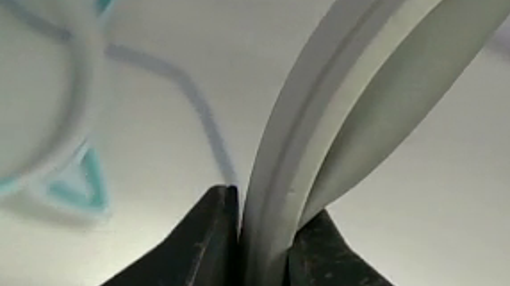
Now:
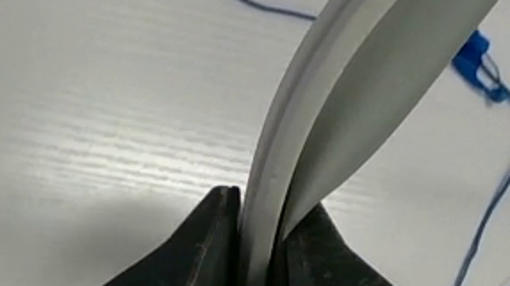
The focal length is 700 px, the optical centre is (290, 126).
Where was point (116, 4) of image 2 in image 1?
out of view
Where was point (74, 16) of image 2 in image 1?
out of view
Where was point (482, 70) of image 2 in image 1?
out of view
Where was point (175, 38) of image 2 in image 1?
out of view
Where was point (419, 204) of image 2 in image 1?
out of view
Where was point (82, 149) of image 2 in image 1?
out of view
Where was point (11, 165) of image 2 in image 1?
out of view
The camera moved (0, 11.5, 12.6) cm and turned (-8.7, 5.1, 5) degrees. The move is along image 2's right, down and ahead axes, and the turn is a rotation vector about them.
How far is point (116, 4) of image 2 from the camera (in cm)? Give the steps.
Same point in image 1: out of view, so can't triangulate
Depth ≈ 31.2 cm
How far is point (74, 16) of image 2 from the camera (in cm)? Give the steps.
Same point in image 1: out of view, so can't triangulate
Depth ≈ 30.2 cm
